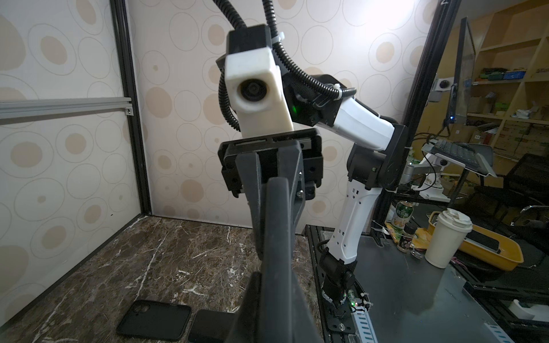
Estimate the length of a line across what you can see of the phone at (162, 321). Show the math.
Real size: about 15.1 cm
Edge pixels: (123, 316), (186, 324)
Size in pixels = sqrt((186 - 123)^2 + (324 - 316)^2) = 64 px
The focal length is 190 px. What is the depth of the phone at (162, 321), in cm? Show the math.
Depth = focal length * real size / size in pixels = 190 * 15.1 / 64 = 44.8 cm
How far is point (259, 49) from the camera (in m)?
0.119
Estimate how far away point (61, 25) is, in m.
0.489
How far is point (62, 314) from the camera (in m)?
0.452
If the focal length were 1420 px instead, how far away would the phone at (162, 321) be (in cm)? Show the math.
Depth = focal length * real size / size in pixels = 1420 * 15.1 / 64 = 335.0 cm
